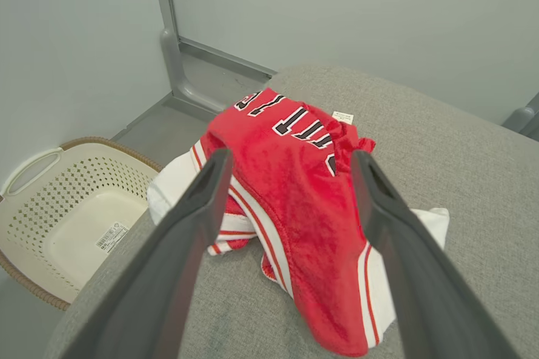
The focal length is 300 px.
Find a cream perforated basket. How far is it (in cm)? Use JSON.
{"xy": [93, 184], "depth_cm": 62.7}
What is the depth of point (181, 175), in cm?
27.7
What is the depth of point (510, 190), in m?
0.322
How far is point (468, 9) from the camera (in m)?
0.579
